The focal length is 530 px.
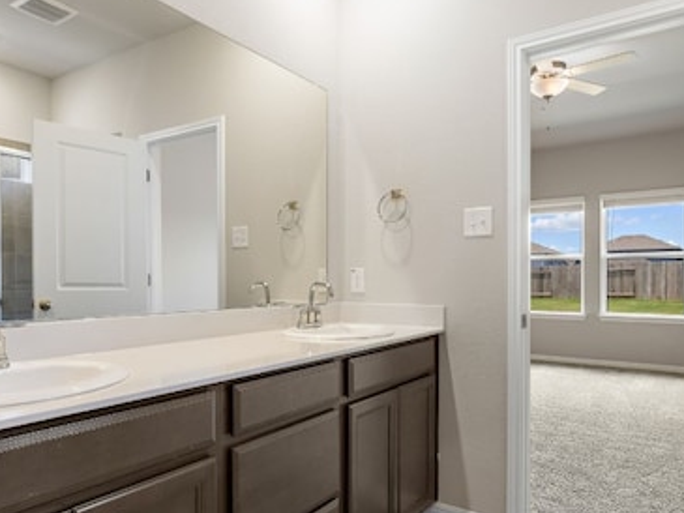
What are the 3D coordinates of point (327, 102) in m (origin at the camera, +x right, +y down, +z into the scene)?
(-0.08, -0.74, 2.61)

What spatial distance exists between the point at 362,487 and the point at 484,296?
921mm

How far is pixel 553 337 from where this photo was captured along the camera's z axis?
21.1 ft

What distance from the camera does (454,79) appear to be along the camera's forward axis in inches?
91.1

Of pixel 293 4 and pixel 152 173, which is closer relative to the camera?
pixel 152 173

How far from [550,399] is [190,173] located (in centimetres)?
374

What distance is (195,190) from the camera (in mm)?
1996

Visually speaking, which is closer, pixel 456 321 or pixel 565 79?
pixel 456 321

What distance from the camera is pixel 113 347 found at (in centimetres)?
158

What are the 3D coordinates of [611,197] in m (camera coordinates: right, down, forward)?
(3.01, -0.65, 6.12)

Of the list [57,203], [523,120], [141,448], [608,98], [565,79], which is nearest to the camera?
[141,448]

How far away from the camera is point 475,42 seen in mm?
2281

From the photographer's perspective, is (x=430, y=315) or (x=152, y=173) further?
(x=430, y=315)

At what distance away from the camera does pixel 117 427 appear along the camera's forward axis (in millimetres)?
980

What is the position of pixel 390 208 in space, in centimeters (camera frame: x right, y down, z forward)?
(22, -22, 247)

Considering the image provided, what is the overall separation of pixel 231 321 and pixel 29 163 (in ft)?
2.95

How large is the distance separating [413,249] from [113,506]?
1685 millimetres

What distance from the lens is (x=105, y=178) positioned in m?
1.67

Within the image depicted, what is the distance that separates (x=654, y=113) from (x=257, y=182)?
4637mm

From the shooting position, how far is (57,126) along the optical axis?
153cm

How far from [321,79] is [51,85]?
133 centimetres

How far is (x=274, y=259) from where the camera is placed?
231cm

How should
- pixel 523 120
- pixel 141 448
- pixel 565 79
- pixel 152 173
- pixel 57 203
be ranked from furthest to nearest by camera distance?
pixel 565 79 > pixel 523 120 > pixel 152 173 > pixel 57 203 > pixel 141 448
